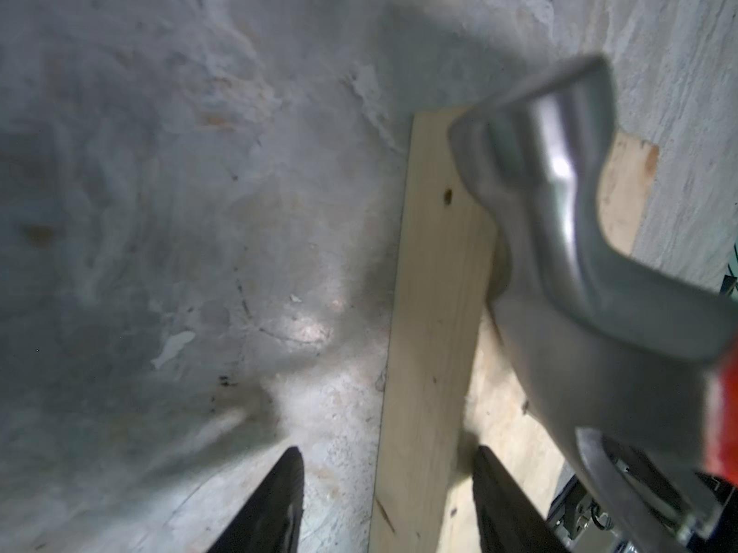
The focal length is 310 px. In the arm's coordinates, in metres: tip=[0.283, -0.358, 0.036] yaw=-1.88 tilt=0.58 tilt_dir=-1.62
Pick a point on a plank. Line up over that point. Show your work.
Plank: pixel (453, 392)
Where the gripper would land: (352, 410)
Offset right in the picture ~ 0.016 m
Offset up in the picture ~ 0.023 m
Picture right, in the arm's axes = (cos(yaw), sin(yaw)) = (cos(-1.88), sin(-1.88)) = (-0.304, -0.953)
Picture up, in the arm's axes = (-sin(yaw), cos(yaw)) = (0.953, -0.304)
Move = offset right * picture right + offset up * picture up = 0.016 * (-0.304, -0.953) + 0.023 * (0.953, -0.304) = (0.017, -0.022) m
Target = tip + move = (0.283, -0.358) + (0.017, -0.022) = (0.300, -0.380) m
Distance to move = sqrt(0.017**2 + (-0.022)**2) = 0.028 m
Already lined up (within 0.02 m)? 0.028 >= 0.02, so no
